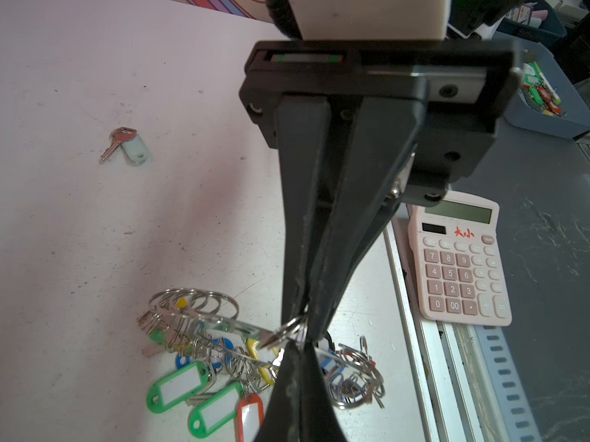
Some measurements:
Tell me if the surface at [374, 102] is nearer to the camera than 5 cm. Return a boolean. False
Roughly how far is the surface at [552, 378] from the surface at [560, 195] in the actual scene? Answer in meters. 0.309 m.
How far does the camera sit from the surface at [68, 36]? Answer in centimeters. 35.4 cm.
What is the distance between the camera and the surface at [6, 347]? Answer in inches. 7.9 in.
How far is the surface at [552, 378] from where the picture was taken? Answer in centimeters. 28.4 cm.
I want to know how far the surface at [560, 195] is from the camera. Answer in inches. 16.9 in.
